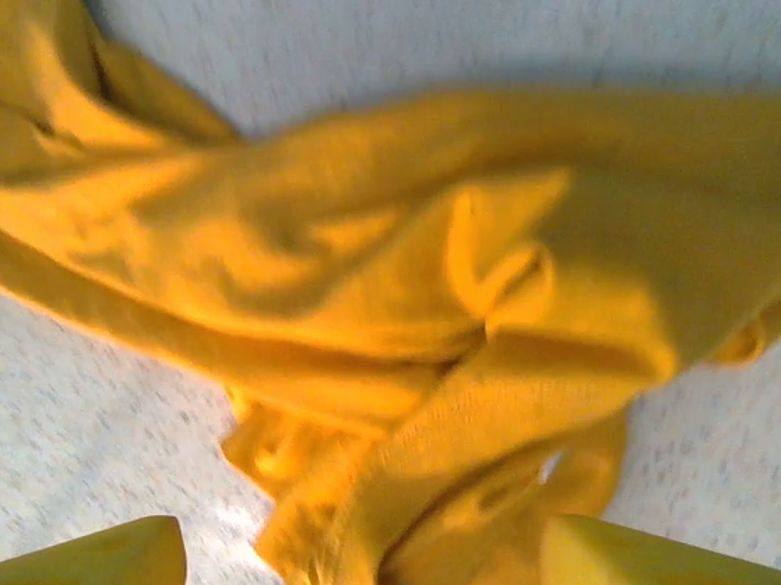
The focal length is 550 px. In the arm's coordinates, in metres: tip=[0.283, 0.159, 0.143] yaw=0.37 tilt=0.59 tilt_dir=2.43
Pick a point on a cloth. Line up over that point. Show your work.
Cloth: at (432, 289)
Where the gripper would land: (445, 459)
Error right in the picture ≈ -0.001 m
Error up in the picture ≈ 0.055 m
Picture right, in the arm's axes = (cos(yaw), sin(yaw)) = (cos(0.37), sin(0.37)) = (0.932, 0.362)
Picture up, in the arm's axes = (-sin(yaw), cos(yaw)) = (-0.362, 0.932)
Move = error right · picture right + error up · picture up = -0.001 · (0.932, 0.362) + 0.055 · (-0.362, 0.932) = (-0.021, 0.051) m
Target = tip + move = (0.283, 0.159) + (-0.021, 0.051) = (0.262, 0.210) m
Length of the move = √((-0.021)² + 0.051²) = 0.055 m
Lined up to begin with (within 0.02 m)? 0.055 ≥ 0.02, so no
